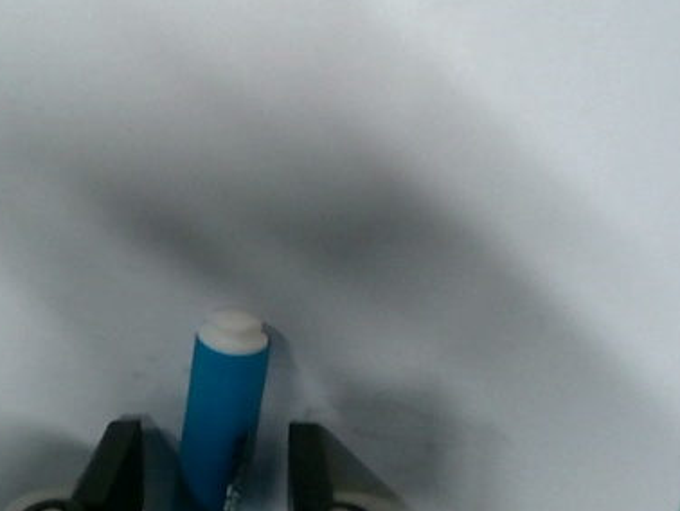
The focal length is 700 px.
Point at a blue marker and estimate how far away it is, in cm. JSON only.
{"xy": [231, 349], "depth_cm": 14.5}
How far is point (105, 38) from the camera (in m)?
0.146
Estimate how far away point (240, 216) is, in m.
0.151
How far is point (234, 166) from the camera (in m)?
0.149
